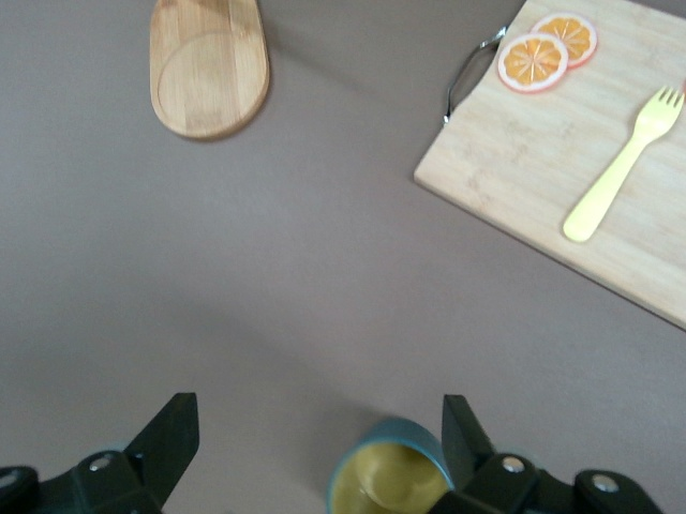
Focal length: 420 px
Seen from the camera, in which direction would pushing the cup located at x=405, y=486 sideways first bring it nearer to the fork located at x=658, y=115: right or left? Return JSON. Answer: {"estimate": "right"}
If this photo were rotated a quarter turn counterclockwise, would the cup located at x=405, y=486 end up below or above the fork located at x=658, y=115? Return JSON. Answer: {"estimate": "below"}
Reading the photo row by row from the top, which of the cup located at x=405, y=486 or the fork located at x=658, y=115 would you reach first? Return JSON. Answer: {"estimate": "the fork"}
